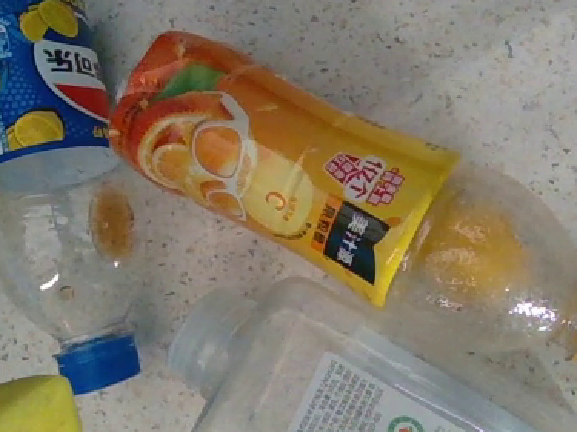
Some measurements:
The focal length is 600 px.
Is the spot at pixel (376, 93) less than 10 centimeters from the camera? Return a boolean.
False
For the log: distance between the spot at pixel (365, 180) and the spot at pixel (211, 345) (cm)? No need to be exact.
9 centimeters
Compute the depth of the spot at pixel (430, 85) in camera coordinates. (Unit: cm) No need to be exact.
25 centimeters
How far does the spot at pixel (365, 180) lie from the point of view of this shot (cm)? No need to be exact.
20 centimeters
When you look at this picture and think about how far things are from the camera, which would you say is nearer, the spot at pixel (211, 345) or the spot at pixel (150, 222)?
The spot at pixel (211, 345)
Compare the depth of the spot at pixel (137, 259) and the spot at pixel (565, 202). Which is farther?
The spot at pixel (137, 259)
